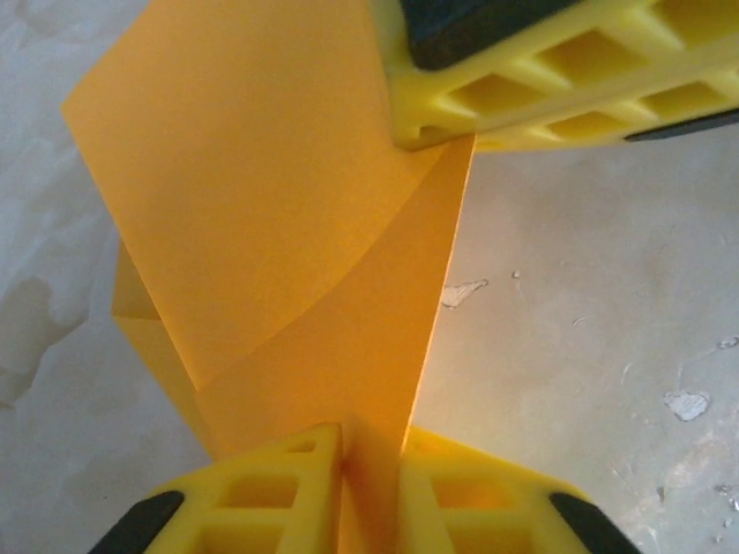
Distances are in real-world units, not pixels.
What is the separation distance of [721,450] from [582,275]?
0.151 ft

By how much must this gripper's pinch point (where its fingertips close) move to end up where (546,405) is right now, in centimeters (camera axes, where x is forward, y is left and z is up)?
(1.0, -4.1, 0.6)

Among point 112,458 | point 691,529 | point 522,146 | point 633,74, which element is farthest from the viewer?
point 112,458

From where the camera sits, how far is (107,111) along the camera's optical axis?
0.135 meters

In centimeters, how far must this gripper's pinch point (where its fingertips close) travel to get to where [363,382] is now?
1.3

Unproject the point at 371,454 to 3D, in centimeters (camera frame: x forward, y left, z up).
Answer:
(8.8, -0.2, -3.3)

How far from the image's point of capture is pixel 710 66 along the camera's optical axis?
0.042 meters

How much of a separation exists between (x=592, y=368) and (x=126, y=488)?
123 millimetres

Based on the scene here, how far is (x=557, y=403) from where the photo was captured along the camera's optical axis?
0.103 m

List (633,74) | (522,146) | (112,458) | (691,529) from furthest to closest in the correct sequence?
(112,458) → (691,529) → (522,146) → (633,74)

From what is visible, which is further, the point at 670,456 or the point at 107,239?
the point at 107,239

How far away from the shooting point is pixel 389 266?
0.327ft

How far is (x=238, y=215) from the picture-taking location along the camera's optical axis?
12.1 centimetres

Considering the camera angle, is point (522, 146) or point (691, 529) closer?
point (522, 146)

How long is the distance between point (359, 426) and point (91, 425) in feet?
0.272

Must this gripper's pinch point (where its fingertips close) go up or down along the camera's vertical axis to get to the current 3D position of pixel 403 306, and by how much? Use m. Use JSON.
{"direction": "up", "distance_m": 0.029}

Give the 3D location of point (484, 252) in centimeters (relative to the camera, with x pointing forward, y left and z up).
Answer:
(11.1, -3.0, 0.7)

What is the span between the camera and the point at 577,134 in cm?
6.6

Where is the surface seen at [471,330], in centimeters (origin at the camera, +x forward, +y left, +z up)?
(10.9, -2.6, -1.2)

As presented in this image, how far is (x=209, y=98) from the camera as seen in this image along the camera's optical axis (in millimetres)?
128

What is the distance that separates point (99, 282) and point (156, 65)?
66 millimetres

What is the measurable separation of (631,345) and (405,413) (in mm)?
55

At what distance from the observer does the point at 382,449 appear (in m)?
0.086

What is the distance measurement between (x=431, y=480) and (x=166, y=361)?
0.084 metres

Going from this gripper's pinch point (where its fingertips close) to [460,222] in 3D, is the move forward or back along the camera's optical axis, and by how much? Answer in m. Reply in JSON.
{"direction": "forward", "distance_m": 0.019}

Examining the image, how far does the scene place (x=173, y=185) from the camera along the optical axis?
0.417 feet

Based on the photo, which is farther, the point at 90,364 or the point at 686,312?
the point at 90,364
